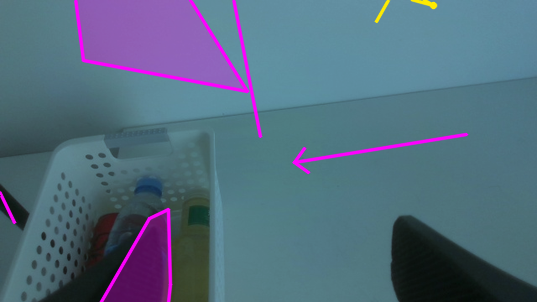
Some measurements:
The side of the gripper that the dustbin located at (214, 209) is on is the left.
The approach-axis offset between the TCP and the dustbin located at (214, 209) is 8.8 inches.
